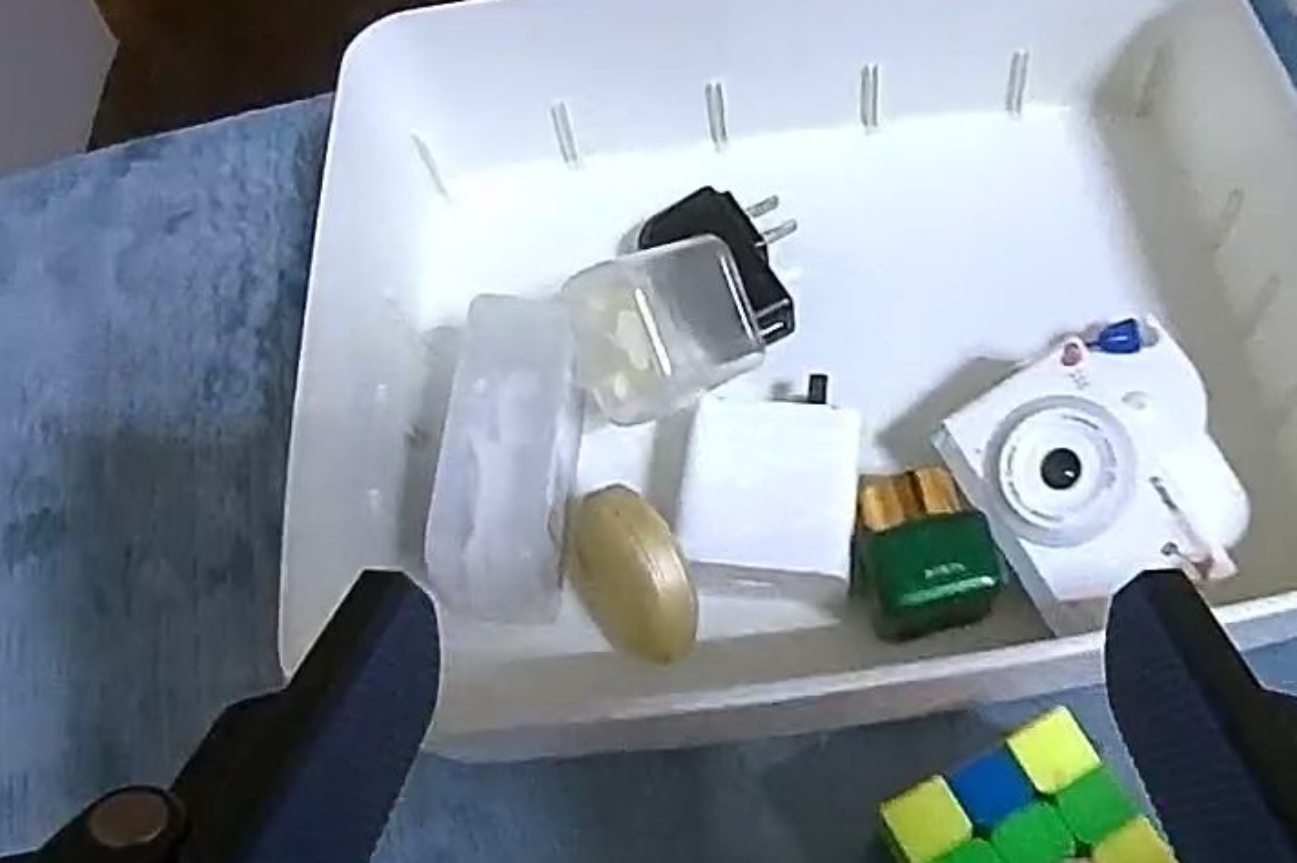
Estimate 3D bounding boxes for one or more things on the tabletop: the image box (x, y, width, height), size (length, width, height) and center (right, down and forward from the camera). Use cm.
- brown oval object: [567, 484, 133, 179]; [4.6, 2.9, 4.5]; [-0.4, 4.5, 32.2] cm

